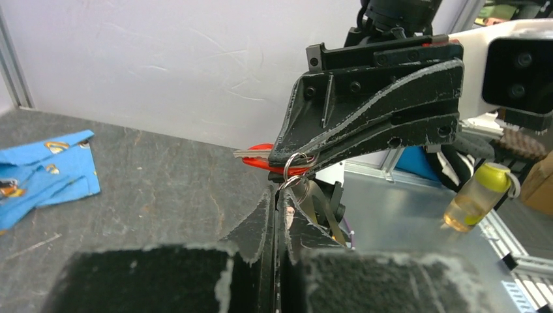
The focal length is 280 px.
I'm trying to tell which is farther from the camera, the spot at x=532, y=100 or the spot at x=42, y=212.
the spot at x=42, y=212
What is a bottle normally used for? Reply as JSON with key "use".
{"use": "holding liquid"}
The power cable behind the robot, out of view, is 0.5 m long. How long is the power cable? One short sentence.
The power cable is 0.5 m long.
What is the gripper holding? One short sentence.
The gripper is holding a ring of keys.
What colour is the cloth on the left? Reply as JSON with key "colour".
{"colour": "blue"}
